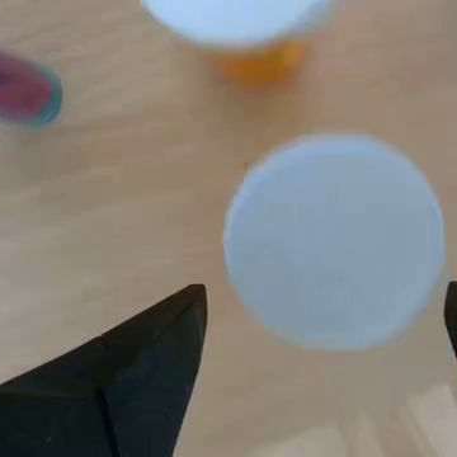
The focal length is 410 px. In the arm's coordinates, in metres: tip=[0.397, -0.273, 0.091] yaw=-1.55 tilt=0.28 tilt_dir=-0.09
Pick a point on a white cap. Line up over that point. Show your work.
White cap: at (293, 267)
Spot straight below the gripper: (313, 270)
Error right in the picture ~ -0.010 m
Error up in the picture ~ 0.013 m
Picture right, in the arm's axes = (cos(yaw), sin(yaw)) = (cos(-1.55), sin(-1.55)) = (0.021, -1.000)
Picture up, in the arm's axes = (-sin(yaw), cos(yaw)) = (1.000, 0.021)
Move = error right * picture right + error up * picture up = -0.010 * (0.021, -1.000) + 0.013 * (1.000, 0.021) = (0.013, 0.010) m
Target = tip + move = (0.397, -0.273) + (0.013, 0.010) = (0.410, -0.263) m
Length of the move = sqrt(0.013**2 + 0.010**2) = 0.016 m
Lined up to begin with (within 0.02 m)? 0.016 < 0.02, so yes
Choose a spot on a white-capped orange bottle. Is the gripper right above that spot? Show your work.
White-capped orange bottle: at (249, 32)
Spot straight below the gripper: (313, 270)
Error right in the picture ~ -0.019 m
Error up in the picture ~ 0.060 m
Picture right, in the arm's axes = (cos(yaw), sin(yaw)) = (cos(-1.55), sin(-1.55)) = (0.021, -1.000)
Picture up, in the arm's axes = (-sin(yaw), cos(yaw)) = (1.000, 0.021)
Move = error right * picture right + error up * picture up = -0.019 * (0.021, -1.000) + 0.060 * (1.000, 0.021) = (0.060, 0.020) m
Target = tip + move = (0.397, -0.273) + (0.060, 0.020) = (0.457, -0.253) m
Length of the move = sqrt(0.060**2 + 0.020**2) = 0.063 m
Lined up (within 0.02 m)? 0.063 >= 0.02, so no
